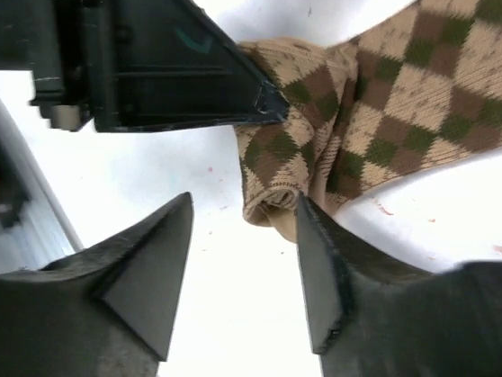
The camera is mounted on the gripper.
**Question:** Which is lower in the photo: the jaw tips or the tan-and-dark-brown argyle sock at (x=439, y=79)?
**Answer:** The jaw tips.

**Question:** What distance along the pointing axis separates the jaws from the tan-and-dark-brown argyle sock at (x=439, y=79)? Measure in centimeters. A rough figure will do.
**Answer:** 5 cm.

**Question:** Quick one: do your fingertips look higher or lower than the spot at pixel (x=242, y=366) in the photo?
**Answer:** Higher.

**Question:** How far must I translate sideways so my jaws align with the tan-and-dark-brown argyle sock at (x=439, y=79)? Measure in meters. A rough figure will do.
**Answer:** 0.09 m right.

